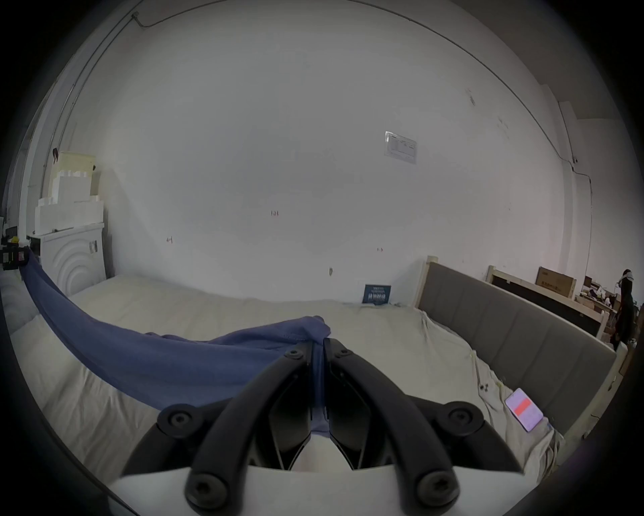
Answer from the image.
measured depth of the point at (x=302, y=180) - 935 millimeters
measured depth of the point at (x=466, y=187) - 1069 millimeters
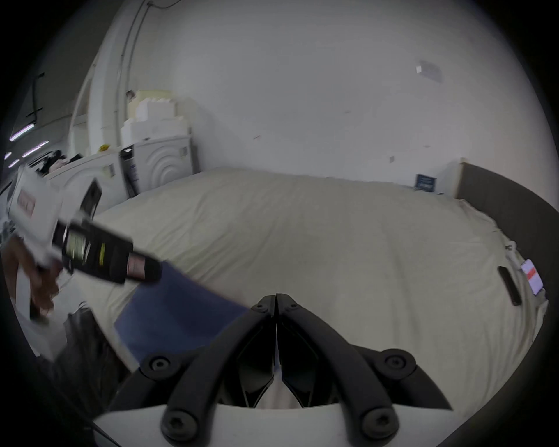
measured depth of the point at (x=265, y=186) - 749 millimeters
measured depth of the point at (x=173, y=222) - 446 millimeters
